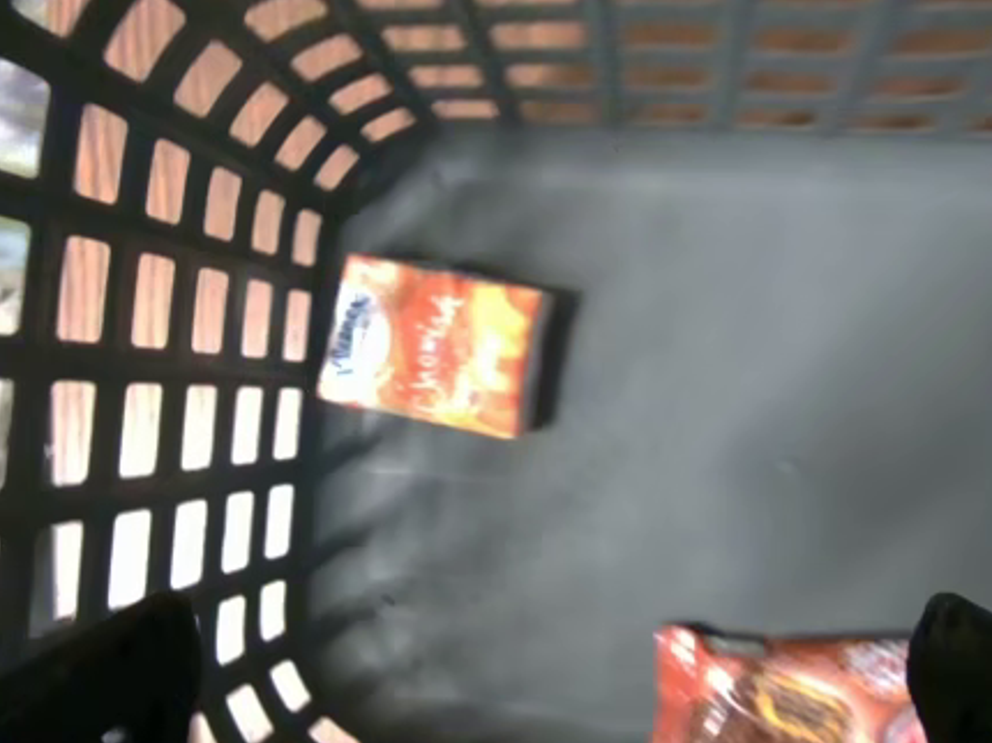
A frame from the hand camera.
If the camera were pointing due south, would the orange-red packet at (437,328) be east or west of the red snack packet at (780,707)? East
If the red snack packet at (780,707) tows the orange-red packet at (437,328) behind it, which way is the pair heading in the image, left or right? Right
